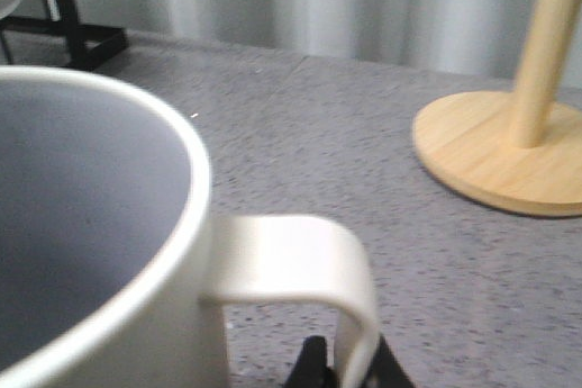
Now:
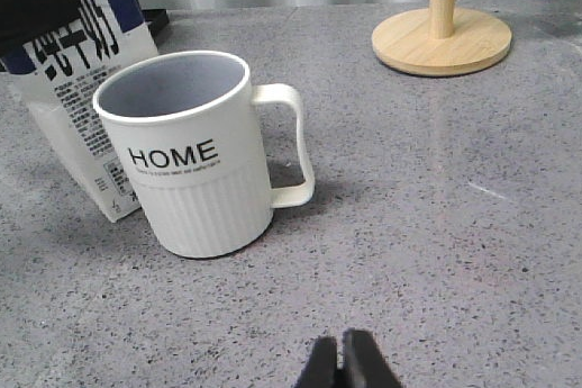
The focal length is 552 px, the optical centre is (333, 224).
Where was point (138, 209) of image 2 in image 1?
out of view
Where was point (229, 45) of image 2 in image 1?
[200, 97]
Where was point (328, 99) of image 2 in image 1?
hidden
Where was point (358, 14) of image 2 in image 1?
[393, 80]
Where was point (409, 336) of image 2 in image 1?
out of view
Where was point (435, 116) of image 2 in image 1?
[521, 301]
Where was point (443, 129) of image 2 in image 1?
[539, 337]
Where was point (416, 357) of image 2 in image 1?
out of view
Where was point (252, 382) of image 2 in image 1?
out of view
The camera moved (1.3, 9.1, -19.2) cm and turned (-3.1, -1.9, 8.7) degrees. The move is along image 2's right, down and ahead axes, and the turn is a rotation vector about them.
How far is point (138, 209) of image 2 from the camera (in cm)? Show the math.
Same point in image 1: out of view, so can't triangulate
Depth by eye ≈ 37.5 cm
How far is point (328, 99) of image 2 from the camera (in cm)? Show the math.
Same point in image 1: hidden, so can't triangulate
Depth by eye ≈ 47.1 cm
